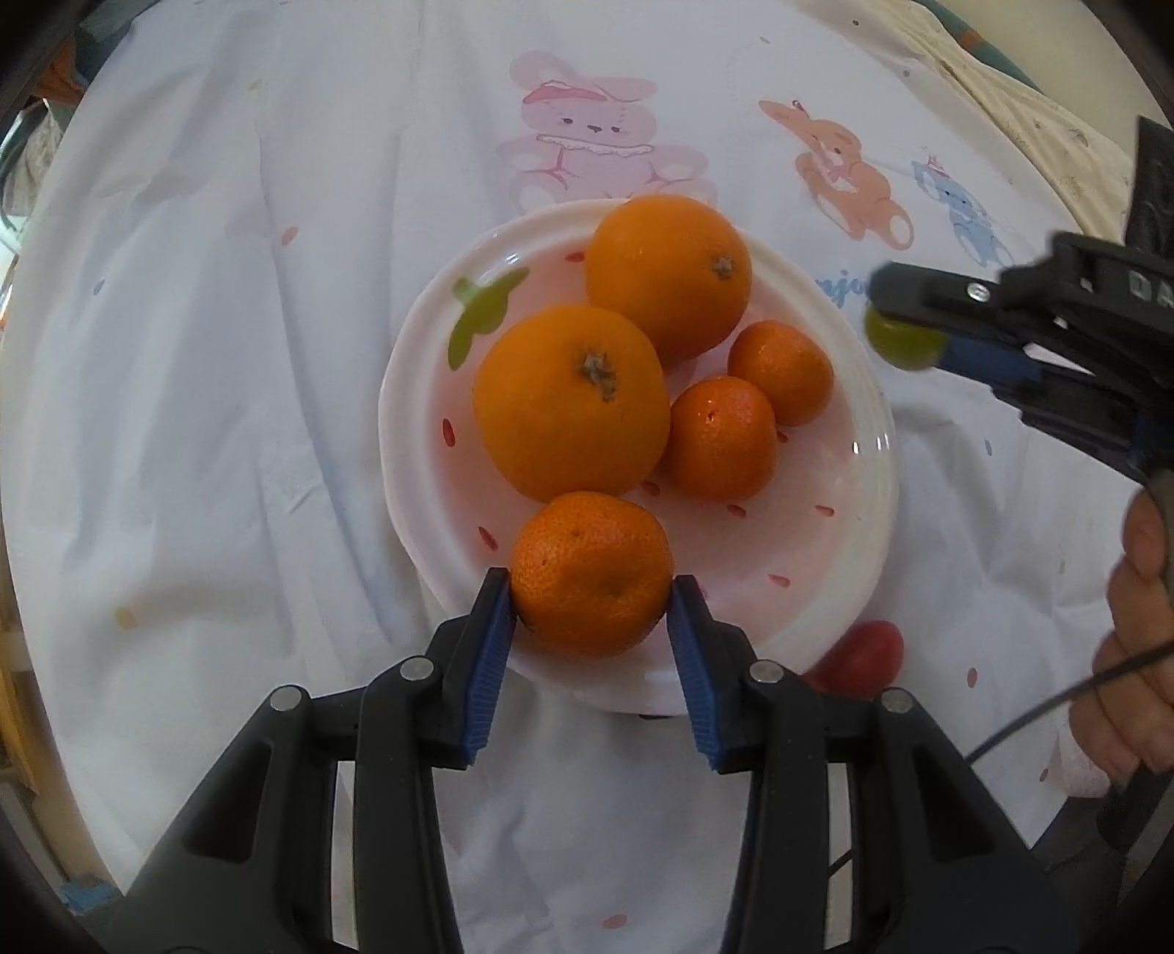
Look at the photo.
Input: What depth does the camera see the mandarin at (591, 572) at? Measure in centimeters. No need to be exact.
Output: 10cm
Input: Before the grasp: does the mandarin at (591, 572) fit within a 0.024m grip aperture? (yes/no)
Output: no
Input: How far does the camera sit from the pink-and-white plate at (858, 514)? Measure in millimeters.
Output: 158mm
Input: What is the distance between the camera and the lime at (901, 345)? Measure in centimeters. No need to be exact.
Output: 11cm
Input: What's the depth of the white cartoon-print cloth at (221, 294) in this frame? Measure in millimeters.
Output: 130mm
